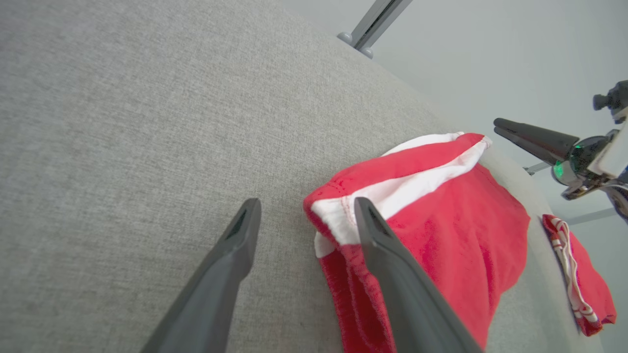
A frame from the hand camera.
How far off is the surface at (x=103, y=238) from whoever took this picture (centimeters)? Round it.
It's about 10 centimeters away.
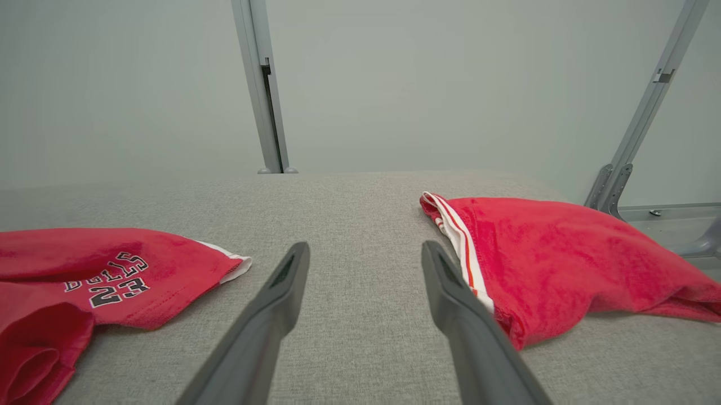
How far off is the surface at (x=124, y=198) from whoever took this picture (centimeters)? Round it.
It's about 36 centimeters away.
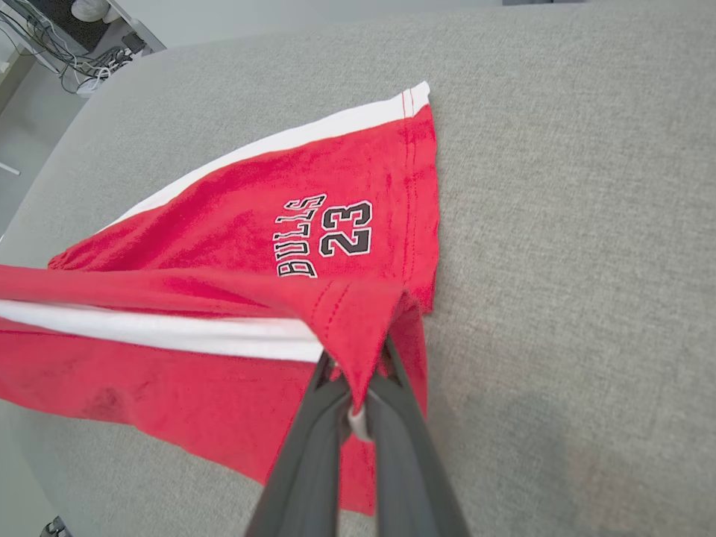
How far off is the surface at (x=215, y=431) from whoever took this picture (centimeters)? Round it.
It's about 18 centimeters away.
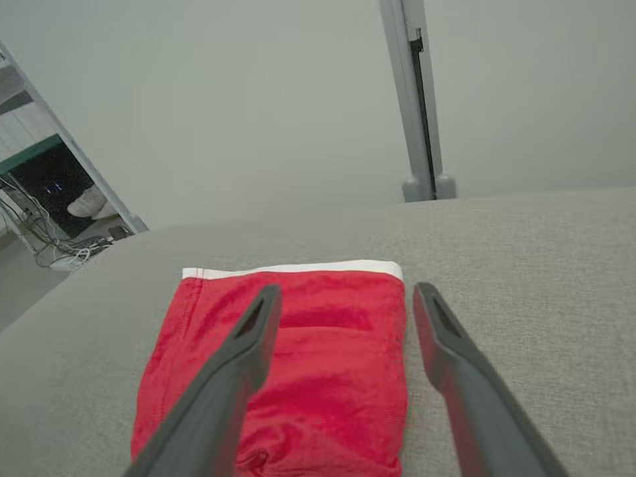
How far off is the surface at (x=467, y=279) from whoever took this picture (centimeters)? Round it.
It's about 25 centimeters away.
